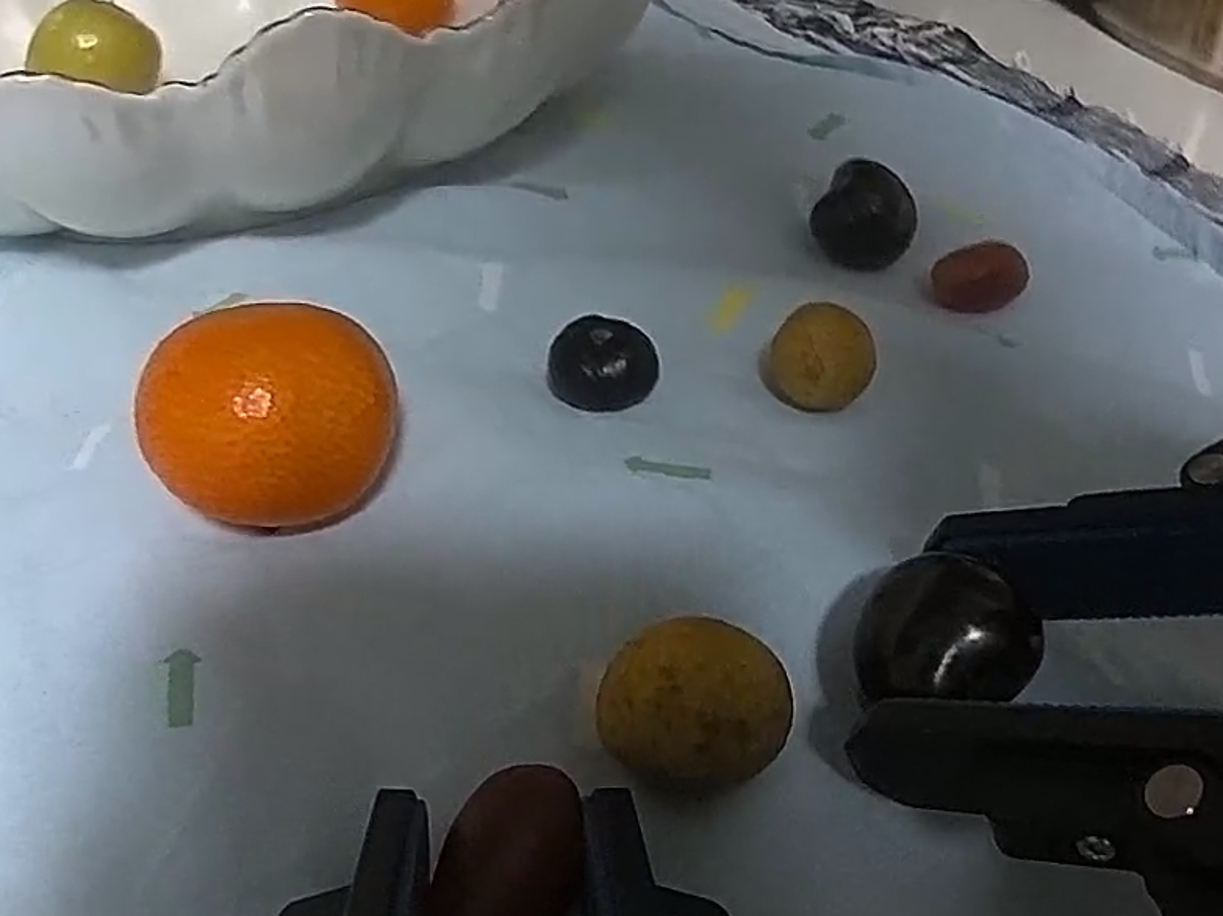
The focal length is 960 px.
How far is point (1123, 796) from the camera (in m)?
0.089
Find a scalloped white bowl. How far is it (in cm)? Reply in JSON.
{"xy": [290, 107], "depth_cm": 18.4}
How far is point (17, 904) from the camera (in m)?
0.124
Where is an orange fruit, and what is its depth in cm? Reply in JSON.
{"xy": [263, 404], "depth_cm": 15.0}
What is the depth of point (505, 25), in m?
0.189
